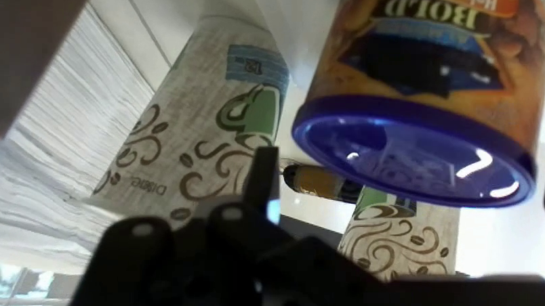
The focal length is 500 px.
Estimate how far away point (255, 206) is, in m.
0.125
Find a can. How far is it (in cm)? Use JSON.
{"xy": [419, 116], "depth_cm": 14.4}
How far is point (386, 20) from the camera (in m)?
0.162
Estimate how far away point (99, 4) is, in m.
0.271
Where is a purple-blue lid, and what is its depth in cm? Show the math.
Location: (408, 148)
Edges: (294, 122), (534, 179)
Size in the image = √((534 - 294)² + (179 - 122)²) = 247 px
True size ≈ 7.8 cm
Depth = focal length × true size / size in the image = 500 × 7.8 / 247 = 15.8 cm
